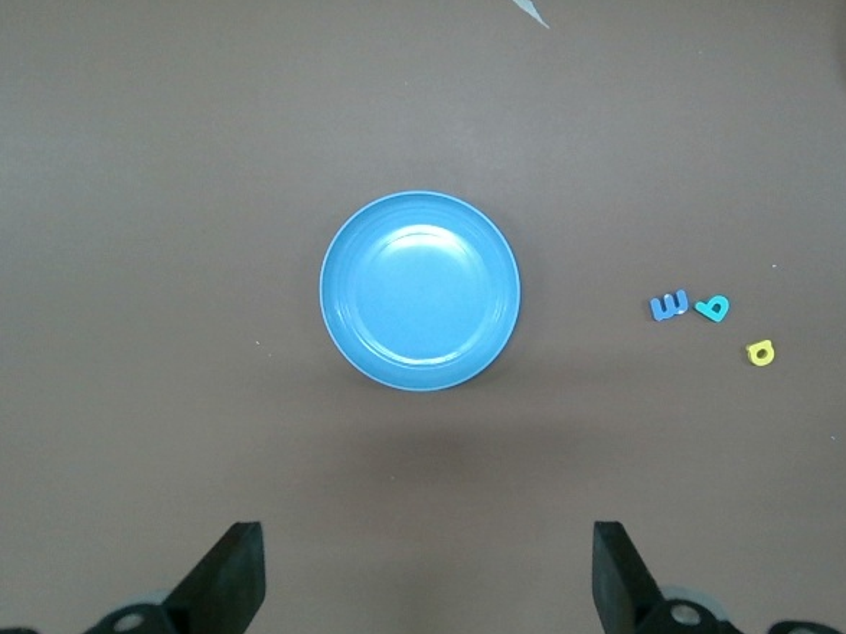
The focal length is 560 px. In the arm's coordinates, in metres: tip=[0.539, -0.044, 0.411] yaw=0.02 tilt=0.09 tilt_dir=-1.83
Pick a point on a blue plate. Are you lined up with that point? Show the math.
Blue plate: at (418, 274)
Where the gripper would land: (465, 316)
Offset right in the picture ≈ -0.045 m
Offset up in the picture ≈ 0.043 m
Picture right, in the arm's axes = (cos(yaw), sin(yaw)) = (cos(0.02), sin(0.02)) = (1.000, 0.020)
Picture up, in the arm's axes = (-sin(yaw), cos(yaw)) = (-0.020, 1.000)
Move = offset right × picture right + offset up × picture up = -0.045 × (1.000, 0.020) + 0.043 × (-0.020, 1.000) = (-0.046, 0.042) m
Target = tip + move = (0.539, -0.044) + (-0.046, 0.042) = (0.493, -0.002) m
Length of the move = √((-0.046)² + 0.042²) = 0.062 m
Lined up (within 0.02 m)? 0.062 ≥ 0.02, so no
